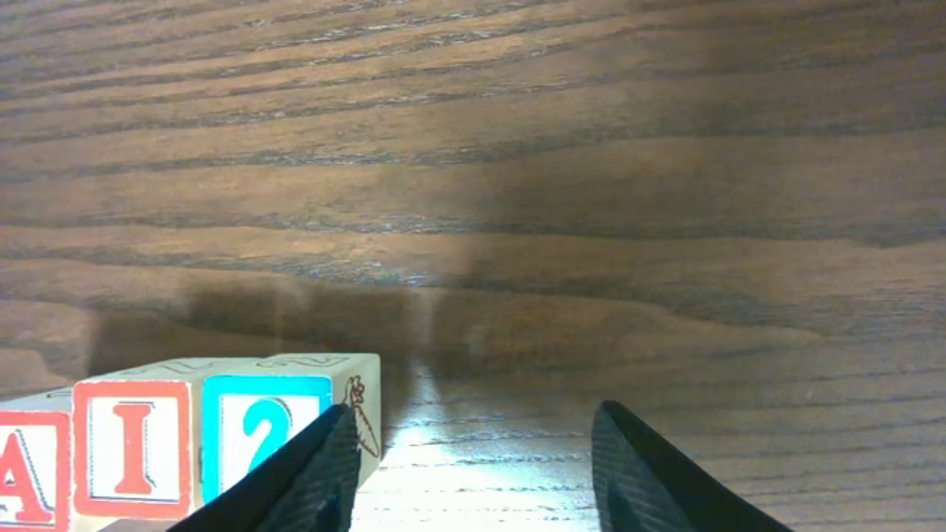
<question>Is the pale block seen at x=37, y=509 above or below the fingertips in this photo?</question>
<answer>below</answer>
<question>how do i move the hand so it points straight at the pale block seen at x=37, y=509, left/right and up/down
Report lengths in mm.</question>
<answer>95 to the left and 22 down</answer>
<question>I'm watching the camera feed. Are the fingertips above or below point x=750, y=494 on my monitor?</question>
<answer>above</answer>
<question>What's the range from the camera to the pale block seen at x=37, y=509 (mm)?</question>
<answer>106</answer>
